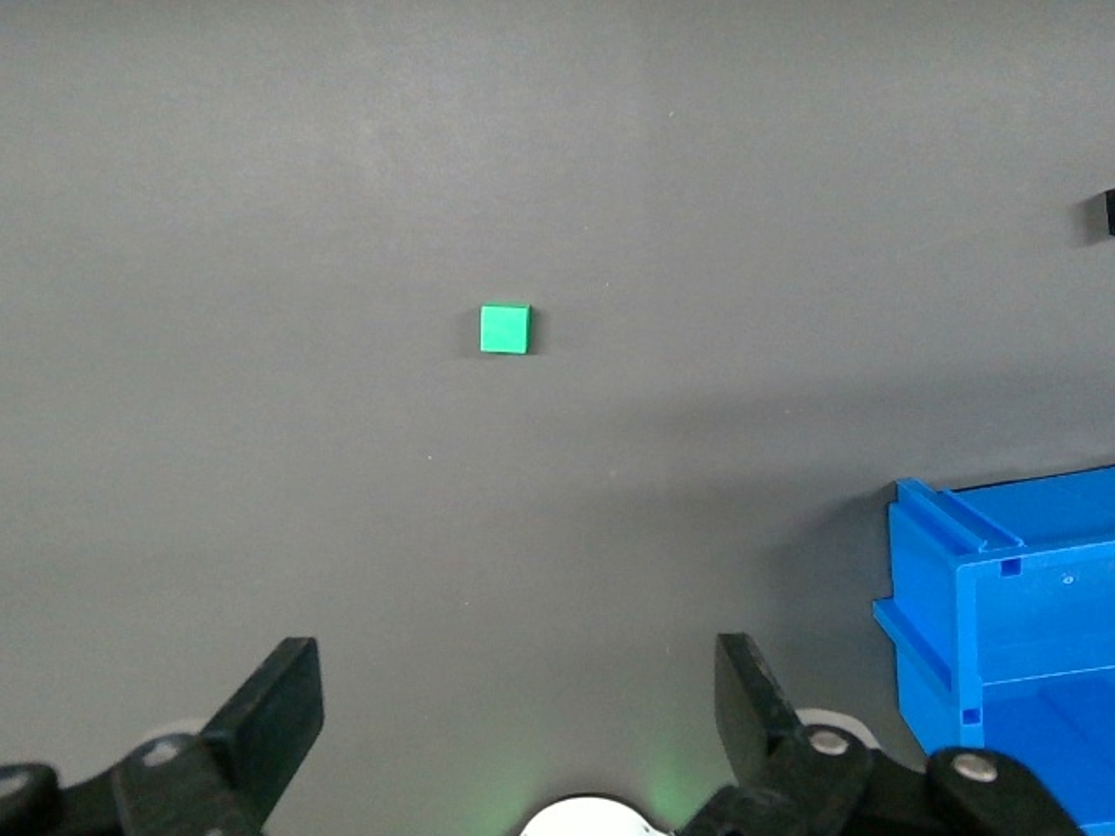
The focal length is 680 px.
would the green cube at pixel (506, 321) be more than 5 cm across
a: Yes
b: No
b: No
